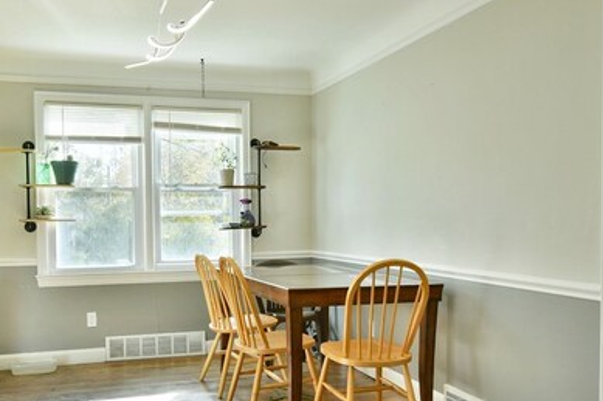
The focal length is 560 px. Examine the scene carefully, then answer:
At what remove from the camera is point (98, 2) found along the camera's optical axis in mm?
3283

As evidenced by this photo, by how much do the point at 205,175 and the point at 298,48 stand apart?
50.5 inches

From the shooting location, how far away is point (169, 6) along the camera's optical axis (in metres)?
3.40

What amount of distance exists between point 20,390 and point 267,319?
1726mm

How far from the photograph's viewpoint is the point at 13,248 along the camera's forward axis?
4162 mm

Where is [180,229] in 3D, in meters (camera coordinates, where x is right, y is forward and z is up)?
(-1.02, 4.63, -0.25)

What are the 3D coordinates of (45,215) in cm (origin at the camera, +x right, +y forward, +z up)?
(-193, 411, -12)

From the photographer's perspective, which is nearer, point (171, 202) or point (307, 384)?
point (307, 384)

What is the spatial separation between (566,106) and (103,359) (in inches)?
145

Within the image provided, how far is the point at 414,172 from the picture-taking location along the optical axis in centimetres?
353

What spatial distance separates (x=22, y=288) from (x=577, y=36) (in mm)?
3964

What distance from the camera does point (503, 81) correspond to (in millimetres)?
2856

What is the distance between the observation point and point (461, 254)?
3094 millimetres

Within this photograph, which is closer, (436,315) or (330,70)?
(436,315)

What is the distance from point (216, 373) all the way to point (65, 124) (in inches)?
89.1

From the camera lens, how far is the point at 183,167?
4641mm

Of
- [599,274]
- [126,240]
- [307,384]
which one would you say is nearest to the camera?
[599,274]

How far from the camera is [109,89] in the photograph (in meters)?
4.48

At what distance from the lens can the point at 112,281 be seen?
4324 mm

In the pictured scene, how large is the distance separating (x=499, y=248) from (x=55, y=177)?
123 inches

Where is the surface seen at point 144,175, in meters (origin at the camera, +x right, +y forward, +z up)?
(-1.27, 4.47, 0.20)

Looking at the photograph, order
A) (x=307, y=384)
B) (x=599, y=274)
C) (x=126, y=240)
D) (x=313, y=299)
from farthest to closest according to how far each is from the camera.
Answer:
(x=126, y=240), (x=307, y=384), (x=313, y=299), (x=599, y=274)

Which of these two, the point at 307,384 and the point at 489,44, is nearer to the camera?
the point at 489,44
